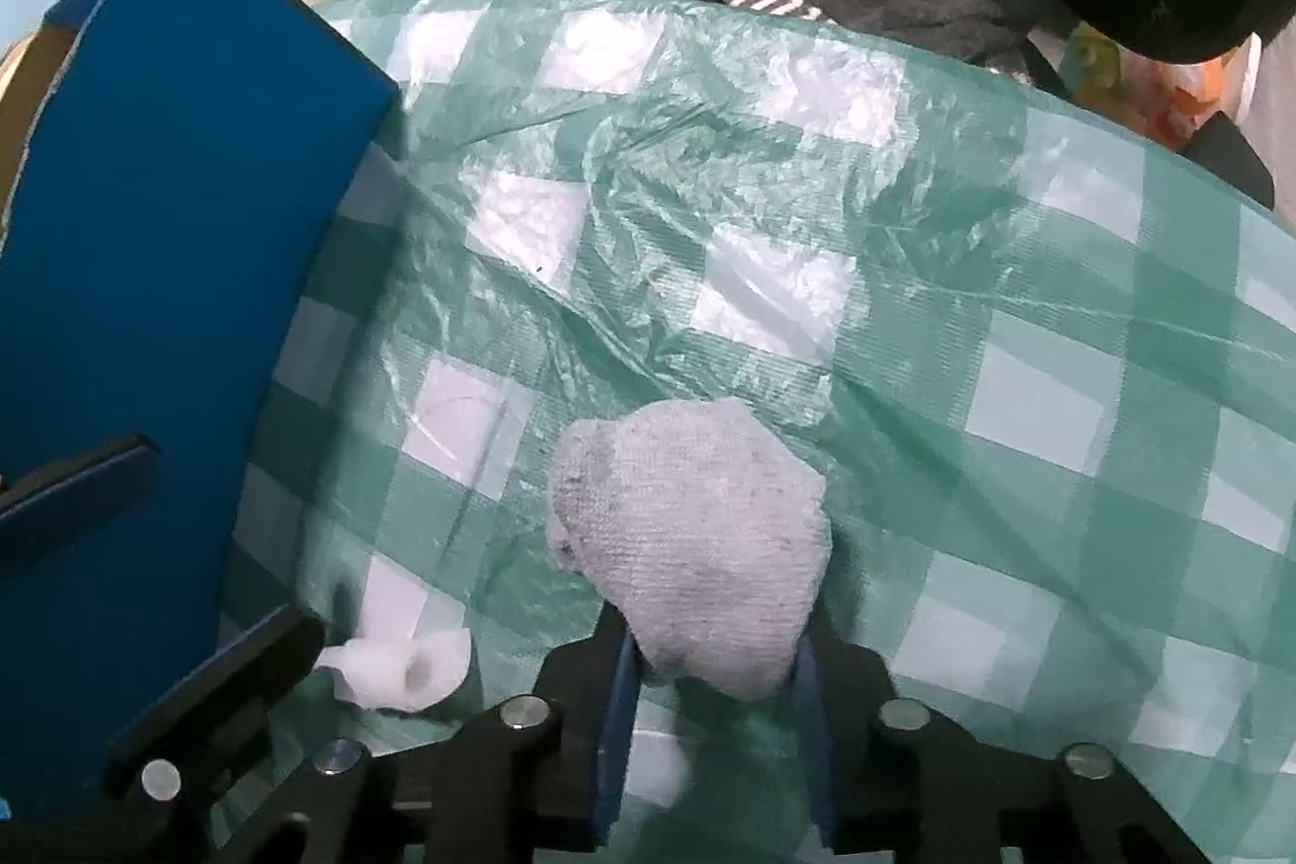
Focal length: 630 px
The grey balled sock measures 5 cm across.
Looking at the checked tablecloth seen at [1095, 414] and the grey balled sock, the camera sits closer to the grey balled sock.
